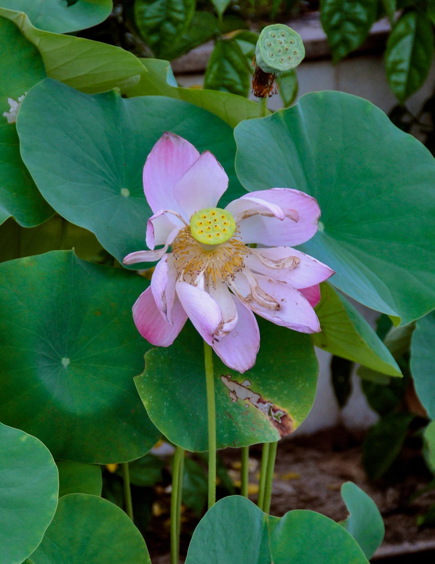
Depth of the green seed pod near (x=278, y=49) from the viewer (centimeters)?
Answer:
About 86.6 centimeters.
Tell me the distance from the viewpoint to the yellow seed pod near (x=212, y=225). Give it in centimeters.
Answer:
It's 80.4 centimeters away.
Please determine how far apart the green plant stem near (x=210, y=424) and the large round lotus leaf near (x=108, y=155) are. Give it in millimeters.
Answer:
Around 335 millimeters, point to point.
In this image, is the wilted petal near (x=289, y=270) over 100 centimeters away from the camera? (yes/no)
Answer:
no
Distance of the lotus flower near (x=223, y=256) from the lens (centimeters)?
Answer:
84.6 centimeters from the camera.
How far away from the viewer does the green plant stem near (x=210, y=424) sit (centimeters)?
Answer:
I'd estimate 83.2 centimeters.
